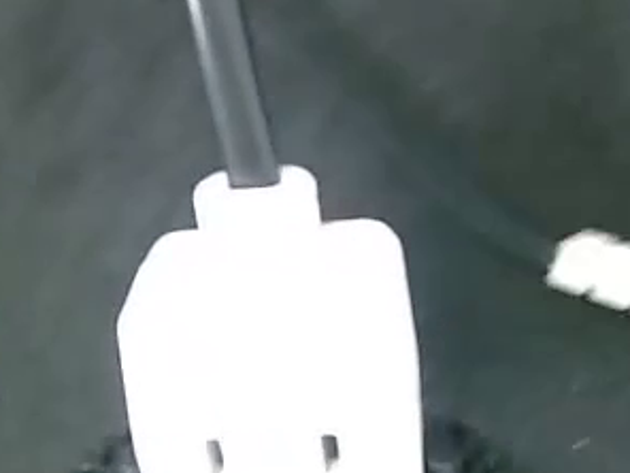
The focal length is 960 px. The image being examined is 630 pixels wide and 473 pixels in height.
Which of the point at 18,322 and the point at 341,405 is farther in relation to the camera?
the point at 18,322

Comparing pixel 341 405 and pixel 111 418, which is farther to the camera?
pixel 111 418

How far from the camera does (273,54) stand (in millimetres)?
151

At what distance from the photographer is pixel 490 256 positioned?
0.519 feet

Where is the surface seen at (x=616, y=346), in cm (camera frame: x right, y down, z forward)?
(5.1, 1.8, 16.1)

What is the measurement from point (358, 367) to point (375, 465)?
0.041 feet

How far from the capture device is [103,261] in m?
0.16

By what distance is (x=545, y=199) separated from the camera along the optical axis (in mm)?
155

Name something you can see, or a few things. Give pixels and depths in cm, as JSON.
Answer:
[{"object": "white outlet socket", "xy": [275, 463], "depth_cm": 11.1}]

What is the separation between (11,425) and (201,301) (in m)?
0.08

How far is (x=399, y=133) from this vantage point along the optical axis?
15.4 cm

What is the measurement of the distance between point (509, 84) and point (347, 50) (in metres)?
0.03

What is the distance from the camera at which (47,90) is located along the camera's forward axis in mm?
154

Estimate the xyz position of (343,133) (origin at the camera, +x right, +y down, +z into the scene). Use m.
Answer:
(0.005, -0.016, 0.154)

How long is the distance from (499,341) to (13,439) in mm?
87

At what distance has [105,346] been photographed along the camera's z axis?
0.542 ft

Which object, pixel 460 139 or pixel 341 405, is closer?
pixel 341 405

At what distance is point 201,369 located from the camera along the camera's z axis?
11.0 centimetres
